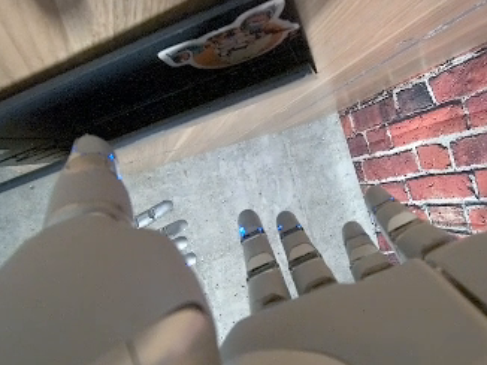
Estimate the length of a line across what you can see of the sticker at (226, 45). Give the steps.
True span ≈ 6.8 cm
Opposite edges: (182, 66), (283, 19)
Apparent span = √((283 − 182)² + (66 − 19)²) = 111 px
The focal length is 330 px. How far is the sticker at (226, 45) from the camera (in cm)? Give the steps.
Distance = focal length × true span ÷ apparent span = 330 × 6.8 ÷ 111 = 20.2 cm
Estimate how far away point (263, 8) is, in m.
0.162
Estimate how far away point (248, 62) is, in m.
0.236
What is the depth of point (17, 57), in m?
0.155
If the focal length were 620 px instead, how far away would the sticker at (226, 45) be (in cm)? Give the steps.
Distance = focal length × true span ÷ apparent span = 620 × 6.8 ÷ 111 = 38.0 cm
